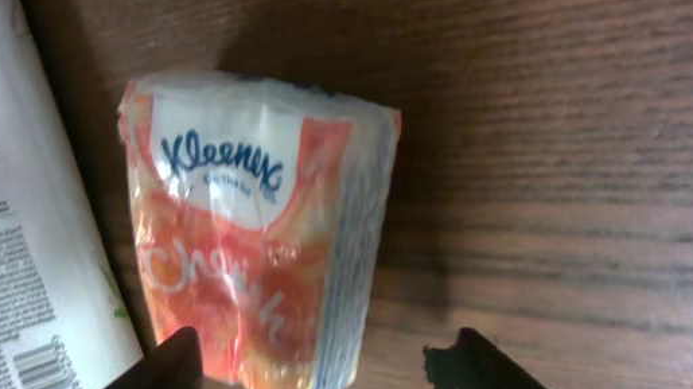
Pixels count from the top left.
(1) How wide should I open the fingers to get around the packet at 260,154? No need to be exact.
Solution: Roughly 6 cm
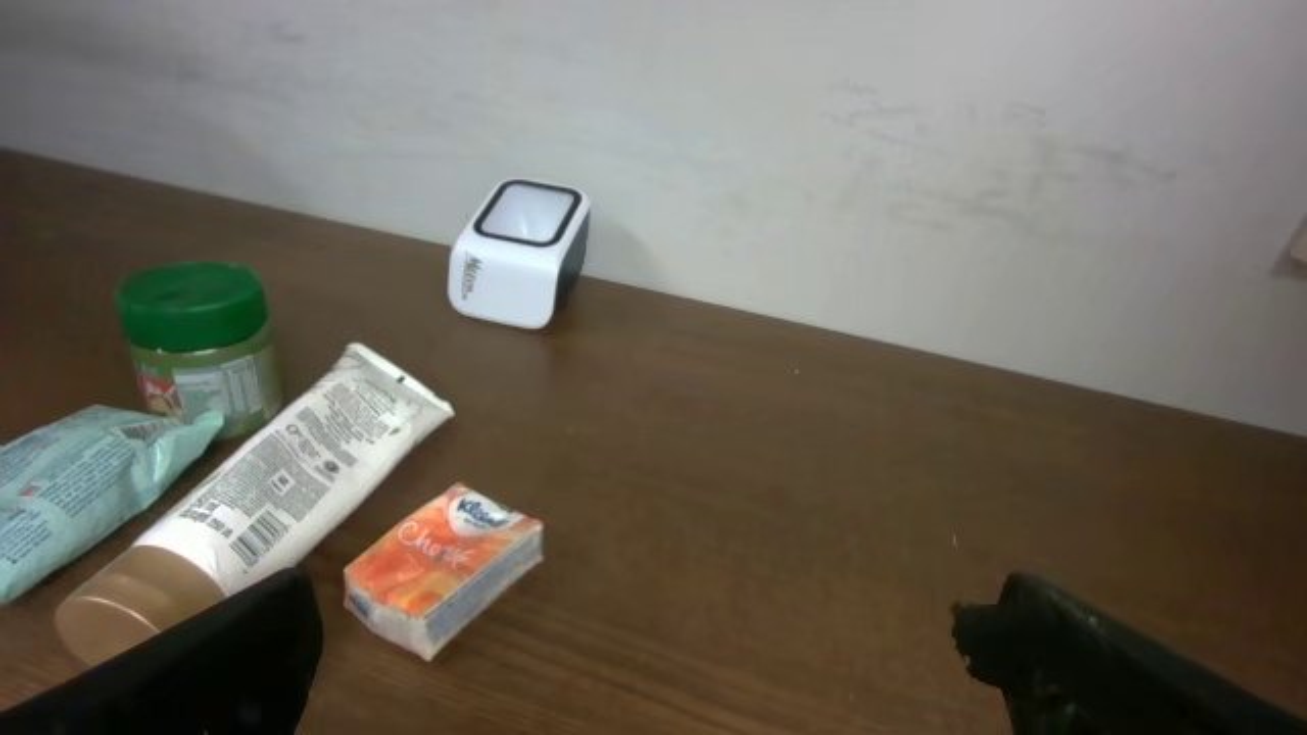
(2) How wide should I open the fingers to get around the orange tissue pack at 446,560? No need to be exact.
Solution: Roughly 8 cm
